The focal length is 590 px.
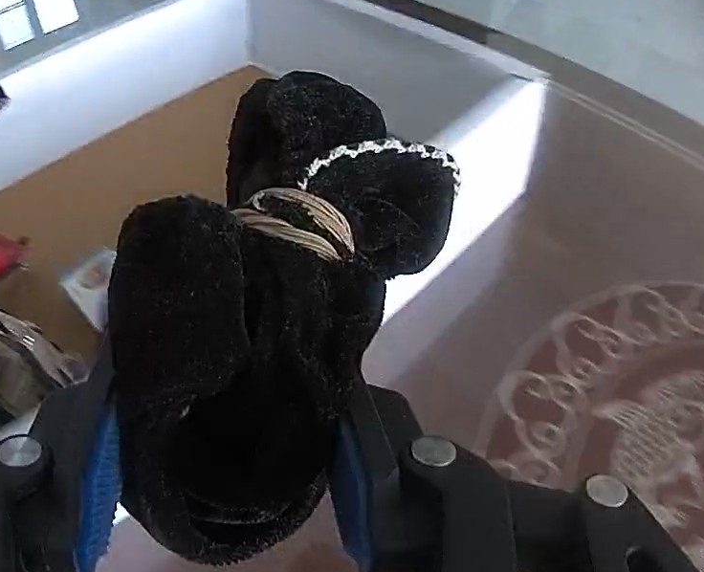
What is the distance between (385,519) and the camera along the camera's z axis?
8.3 centimetres

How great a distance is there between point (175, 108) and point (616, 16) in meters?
2.04

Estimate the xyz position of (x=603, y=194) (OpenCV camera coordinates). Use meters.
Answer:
(0.209, -0.066, 0.450)

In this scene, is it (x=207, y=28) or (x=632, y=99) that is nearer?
(x=207, y=28)

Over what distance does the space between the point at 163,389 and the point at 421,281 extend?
298mm

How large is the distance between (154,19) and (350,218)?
1.380 feet

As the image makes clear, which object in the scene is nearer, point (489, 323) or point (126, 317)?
point (126, 317)

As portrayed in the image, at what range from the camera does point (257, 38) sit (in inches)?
21.35

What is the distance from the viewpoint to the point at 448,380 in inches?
13.48

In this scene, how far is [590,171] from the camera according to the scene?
46.9 cm

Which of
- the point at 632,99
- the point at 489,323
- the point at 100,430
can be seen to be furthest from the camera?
the point at 632,99

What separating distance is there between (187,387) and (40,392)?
0.21 m

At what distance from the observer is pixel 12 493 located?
0.07 meters

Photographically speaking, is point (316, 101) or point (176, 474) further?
point (316, 101)

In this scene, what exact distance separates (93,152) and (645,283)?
464 mm

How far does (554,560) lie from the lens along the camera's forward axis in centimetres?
8.1

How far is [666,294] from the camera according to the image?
0.38 metres

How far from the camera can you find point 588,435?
317 millimetres

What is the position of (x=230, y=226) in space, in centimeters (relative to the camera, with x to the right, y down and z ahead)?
(-2.3, -1.1, 10.9)

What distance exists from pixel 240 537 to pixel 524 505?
0.06 m

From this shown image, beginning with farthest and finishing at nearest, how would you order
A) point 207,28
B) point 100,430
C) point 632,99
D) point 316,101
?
point 632,99 > point 207,28 > point 316,101 > point 100,430

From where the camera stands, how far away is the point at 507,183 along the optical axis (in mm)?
409

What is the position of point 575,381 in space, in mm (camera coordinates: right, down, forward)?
(138, 61, 341)
